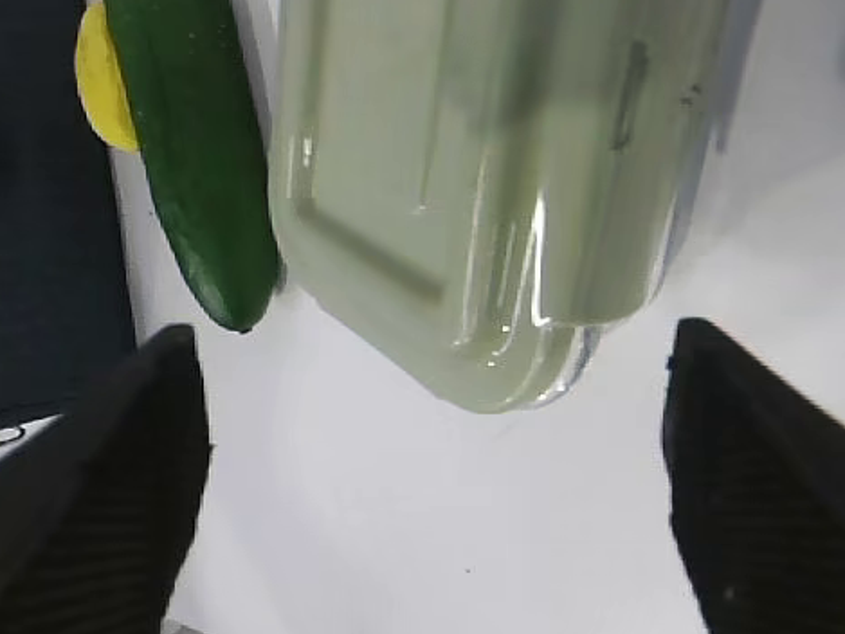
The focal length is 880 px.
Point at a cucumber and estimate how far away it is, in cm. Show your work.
Position in the image: (186, 126)
Endpoints: (134, 125), (250, 96)
Size in pixels = sqrt((250 - 134)^2 + (125 - 96)^2) = 120 px
Real size: about 4.3 cm
Distance from the camera = focal length * real size / size in pixels = 880 * 4.3 / 120 = 31.5 cm
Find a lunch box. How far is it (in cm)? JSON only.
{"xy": [489, 85], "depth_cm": 15.6}
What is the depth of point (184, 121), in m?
0.319
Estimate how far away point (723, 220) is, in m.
0.191
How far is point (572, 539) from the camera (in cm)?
24.0
